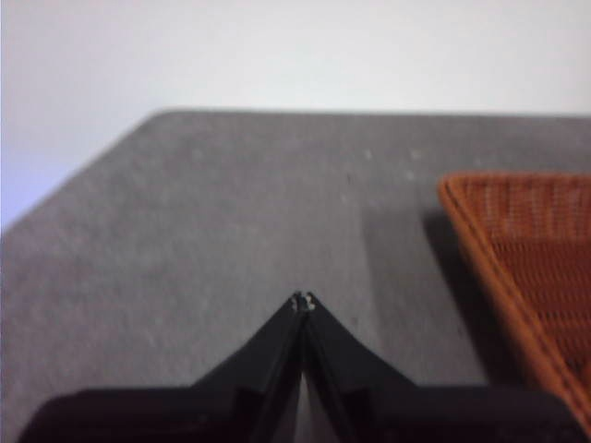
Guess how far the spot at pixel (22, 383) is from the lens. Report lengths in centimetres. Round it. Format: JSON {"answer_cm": 26}
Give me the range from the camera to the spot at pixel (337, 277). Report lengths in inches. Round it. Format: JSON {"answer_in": 14}
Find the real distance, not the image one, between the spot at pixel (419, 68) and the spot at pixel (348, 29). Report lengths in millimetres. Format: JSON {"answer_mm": 136}
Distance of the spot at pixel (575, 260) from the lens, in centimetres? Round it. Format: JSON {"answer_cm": 36}
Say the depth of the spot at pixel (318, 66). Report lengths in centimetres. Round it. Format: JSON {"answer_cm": 70}
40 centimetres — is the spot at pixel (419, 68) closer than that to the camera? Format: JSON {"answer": false}
